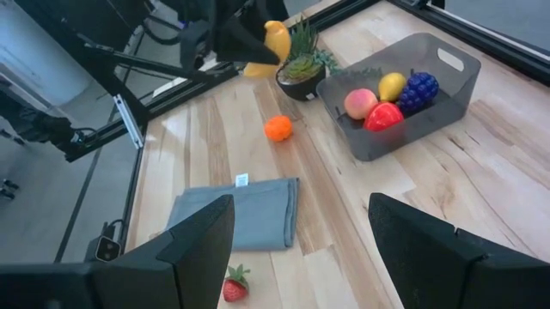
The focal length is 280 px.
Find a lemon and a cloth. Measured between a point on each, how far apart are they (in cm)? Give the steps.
Lemon: at (394, 81), depth: about 45.0 cm
Cloth: at (266, 198), depth: about 44.1 cm
Difference in the image plane: about 27.9 cm
Depth difference = 45.0 - 44.1 = 0.9 cm
Distance = sqrt(difference in the image plane^2 + depth difference^2) = sqrt(27.9^2 + 0.9^2) = 27.9 cm
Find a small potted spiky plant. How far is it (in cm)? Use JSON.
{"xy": [302, 72], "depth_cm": 51.7}
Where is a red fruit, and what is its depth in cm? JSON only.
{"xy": [384, 117], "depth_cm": 40.0}
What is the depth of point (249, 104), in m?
0.652
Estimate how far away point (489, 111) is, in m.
0.399
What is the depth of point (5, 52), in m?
3.333
